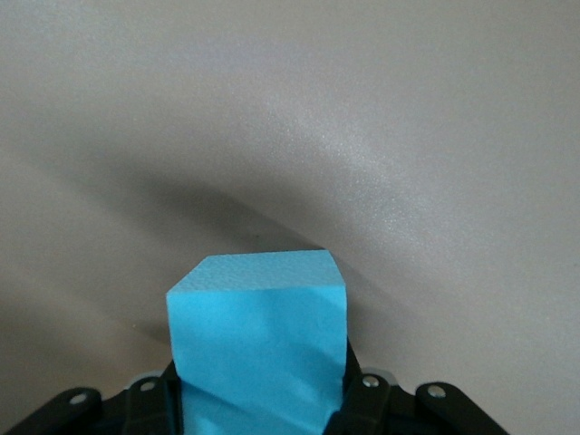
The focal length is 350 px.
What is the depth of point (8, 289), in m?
0.17
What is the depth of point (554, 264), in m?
0.17
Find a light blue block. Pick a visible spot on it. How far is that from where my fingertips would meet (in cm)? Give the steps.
Where the fingertips would meet: pixel (269, 346), depth ~ 16.4 cm
Light blue block: pixel (258, 319), depth ~ 11.4 cm
Ahead = object depth - fingertip depth = 11.4 - 16.4 = -5.0 cm
Right of the fingertips ~ 0.0 cm
Down from the fingertips ~ -2.7 cm
Total distance = sqrt(ahead**2 + right**2 + down**2) = sqrt((-5.0)**2 + 0.0**2 + (-2.7)**2) = 5.7 cm
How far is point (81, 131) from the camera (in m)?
0.16
